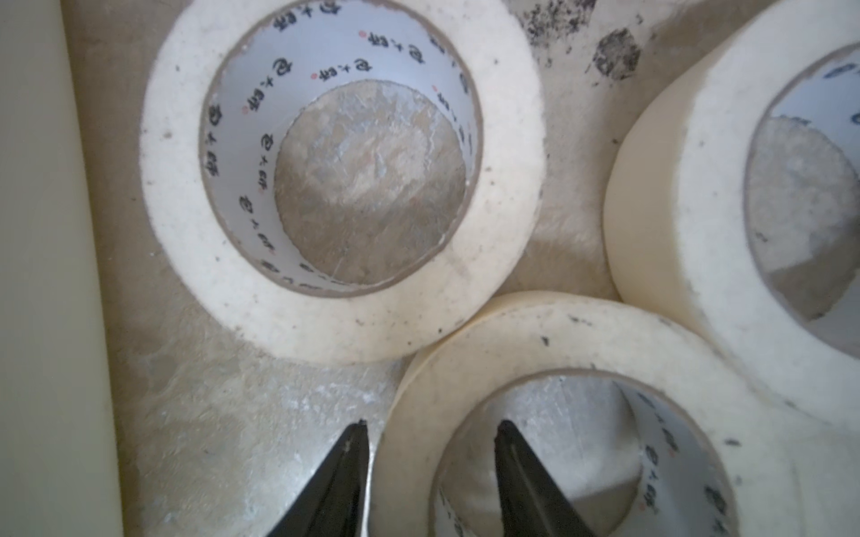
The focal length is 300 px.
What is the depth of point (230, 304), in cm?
8.5
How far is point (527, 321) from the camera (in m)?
0.082
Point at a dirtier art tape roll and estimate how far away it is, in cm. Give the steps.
Location: (249, 60)
Opposite edges: (143, 182), (541, 182)
Size in the image = 541 − 143 = 398 px
Real size ≈ 11.2 cm
Depth = focal length × real size ÷ size in the image = 300 × 11.2 ÷ 398 = 8.4 cm
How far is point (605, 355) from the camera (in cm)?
8.1
